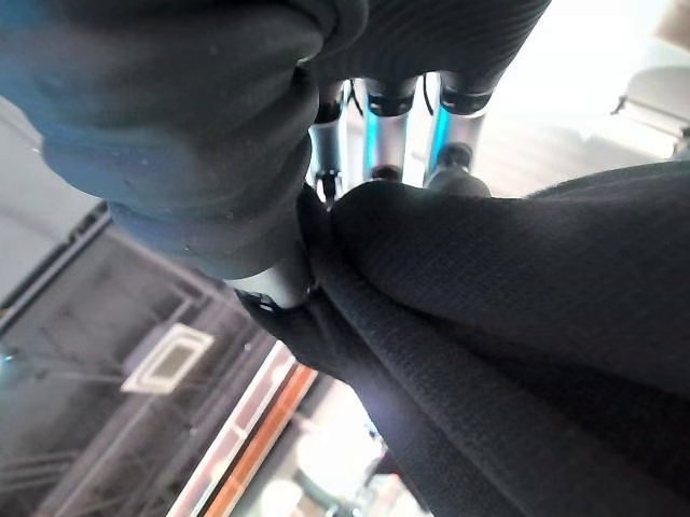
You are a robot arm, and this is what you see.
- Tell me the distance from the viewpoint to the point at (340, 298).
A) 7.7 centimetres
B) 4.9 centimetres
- A
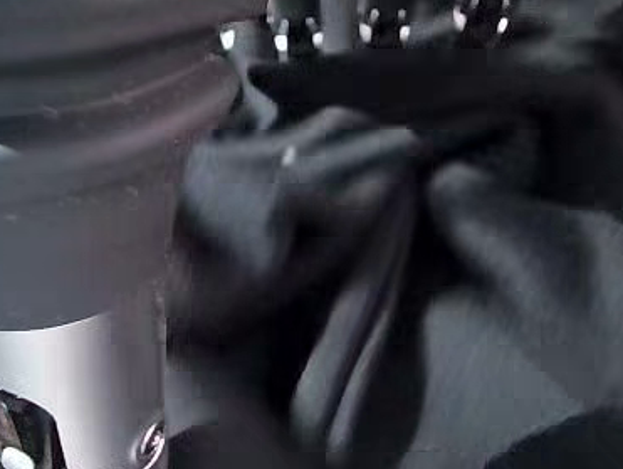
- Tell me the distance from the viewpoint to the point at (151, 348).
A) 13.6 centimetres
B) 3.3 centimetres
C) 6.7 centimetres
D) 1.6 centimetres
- C
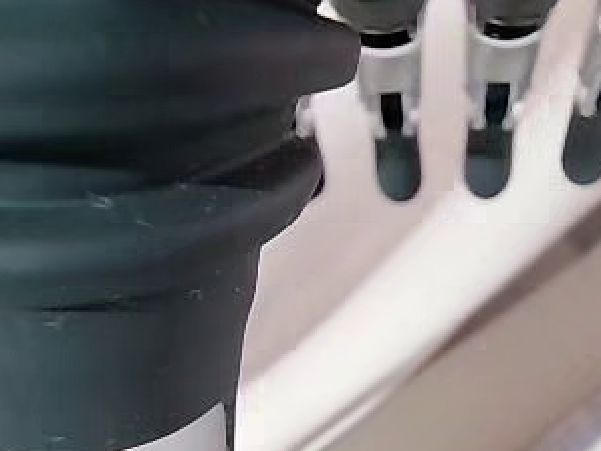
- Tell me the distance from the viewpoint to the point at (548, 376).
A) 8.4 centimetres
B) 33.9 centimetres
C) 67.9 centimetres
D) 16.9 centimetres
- B
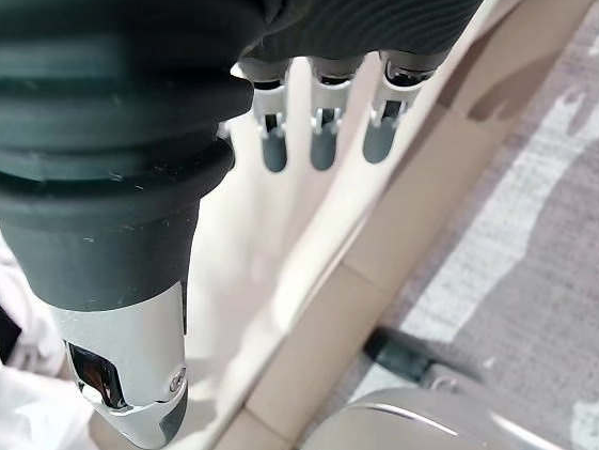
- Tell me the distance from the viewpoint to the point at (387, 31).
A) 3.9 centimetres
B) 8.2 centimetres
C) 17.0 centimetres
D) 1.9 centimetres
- B
